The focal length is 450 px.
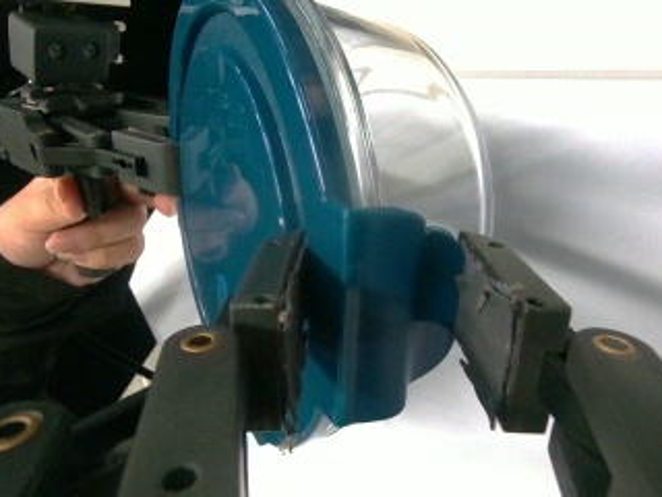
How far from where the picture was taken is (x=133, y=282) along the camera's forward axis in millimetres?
490

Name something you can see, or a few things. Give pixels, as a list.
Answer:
- blue lid [249, 187]

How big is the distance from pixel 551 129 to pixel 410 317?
0.539ft

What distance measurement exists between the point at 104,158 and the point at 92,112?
5.8 centimetres

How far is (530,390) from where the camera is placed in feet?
0.236

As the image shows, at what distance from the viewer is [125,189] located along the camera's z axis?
26.5 centimetres

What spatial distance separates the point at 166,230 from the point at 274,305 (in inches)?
18.06

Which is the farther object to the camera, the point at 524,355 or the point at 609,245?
the point at 609,245

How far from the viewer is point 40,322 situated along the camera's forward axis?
0.340m

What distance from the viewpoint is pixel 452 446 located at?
17.5cm

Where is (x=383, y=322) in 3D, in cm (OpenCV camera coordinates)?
(1.0, 1.4, 8.7)

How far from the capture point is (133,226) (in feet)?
0.901

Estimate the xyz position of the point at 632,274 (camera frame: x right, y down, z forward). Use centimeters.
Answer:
(10.8, 0.9, 15.9)

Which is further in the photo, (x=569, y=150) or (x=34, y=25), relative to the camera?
(x=34, y=25)

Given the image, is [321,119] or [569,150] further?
[569,150]

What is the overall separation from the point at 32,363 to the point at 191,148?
294 mm

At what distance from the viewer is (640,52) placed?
181 millimetres

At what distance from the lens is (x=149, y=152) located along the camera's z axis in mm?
195
